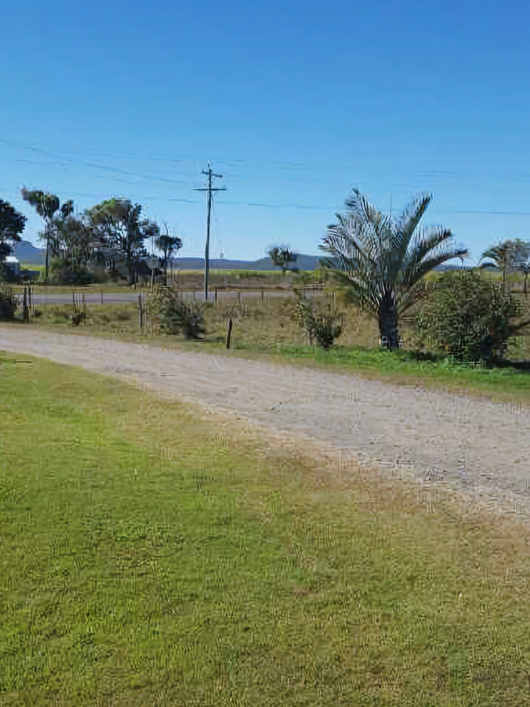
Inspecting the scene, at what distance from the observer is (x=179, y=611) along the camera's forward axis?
3.88 metres

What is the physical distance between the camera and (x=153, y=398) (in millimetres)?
10928

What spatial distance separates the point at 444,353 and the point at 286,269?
6536 mm

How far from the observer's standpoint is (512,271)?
249 ft

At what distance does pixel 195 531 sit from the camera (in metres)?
5.12

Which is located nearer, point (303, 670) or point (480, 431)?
point (303, 670)

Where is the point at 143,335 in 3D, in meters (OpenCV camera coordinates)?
(-3.49, -0.52, 21.66)

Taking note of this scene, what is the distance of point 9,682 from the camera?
3.12 m

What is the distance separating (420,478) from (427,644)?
3151 mm

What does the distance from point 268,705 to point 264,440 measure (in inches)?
203

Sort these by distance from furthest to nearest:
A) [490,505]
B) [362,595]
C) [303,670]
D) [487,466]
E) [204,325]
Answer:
1. [204,325]
2. [487,466]
3. [490,505]
4. [362,595]
5. [303,670]

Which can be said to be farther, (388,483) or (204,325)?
(204,325)

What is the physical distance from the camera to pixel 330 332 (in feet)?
61.9

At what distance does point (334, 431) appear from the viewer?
28.8 feet

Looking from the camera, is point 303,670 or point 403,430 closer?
point 303,670

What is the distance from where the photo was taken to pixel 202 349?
18219 millimetres

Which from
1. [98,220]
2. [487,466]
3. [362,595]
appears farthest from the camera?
[98,220]

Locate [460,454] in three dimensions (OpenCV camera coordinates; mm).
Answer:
(1940, 1009, 7653)

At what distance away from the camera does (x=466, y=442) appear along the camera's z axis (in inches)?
325

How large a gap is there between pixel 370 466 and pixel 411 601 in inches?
121

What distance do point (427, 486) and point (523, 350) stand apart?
43.5 ft

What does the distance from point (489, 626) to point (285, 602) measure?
104cm

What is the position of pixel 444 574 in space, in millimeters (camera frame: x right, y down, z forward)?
(1060, 1310, 4519)
